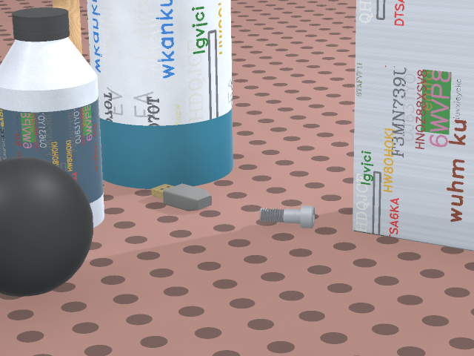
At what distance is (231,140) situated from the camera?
767 millimetres

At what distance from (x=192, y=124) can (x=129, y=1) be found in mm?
83

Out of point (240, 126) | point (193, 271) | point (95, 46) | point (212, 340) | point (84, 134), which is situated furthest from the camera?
point (240, 126)

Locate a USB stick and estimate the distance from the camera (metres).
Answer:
(183, 196), 0.699 metres

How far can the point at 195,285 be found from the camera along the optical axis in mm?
596

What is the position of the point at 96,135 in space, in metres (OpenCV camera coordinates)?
(-0.077, -0.023, 0.668)

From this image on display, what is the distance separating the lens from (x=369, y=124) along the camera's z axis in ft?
2.107

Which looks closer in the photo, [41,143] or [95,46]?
[41,143]

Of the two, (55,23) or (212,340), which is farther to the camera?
(55,23)

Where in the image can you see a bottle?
[52, 101]

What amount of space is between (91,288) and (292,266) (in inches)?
4.04

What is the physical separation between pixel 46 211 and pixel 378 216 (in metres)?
0.191

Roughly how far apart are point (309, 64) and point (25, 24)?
45.5 centimetres

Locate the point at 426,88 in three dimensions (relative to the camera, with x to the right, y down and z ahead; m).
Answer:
(0.097, -0.046, 0.621)

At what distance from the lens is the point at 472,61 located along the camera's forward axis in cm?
60.5

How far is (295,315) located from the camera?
561mm

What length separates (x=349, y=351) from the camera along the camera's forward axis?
1.724 ft

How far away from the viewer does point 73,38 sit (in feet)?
2.961

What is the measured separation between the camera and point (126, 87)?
72.4 centimetres
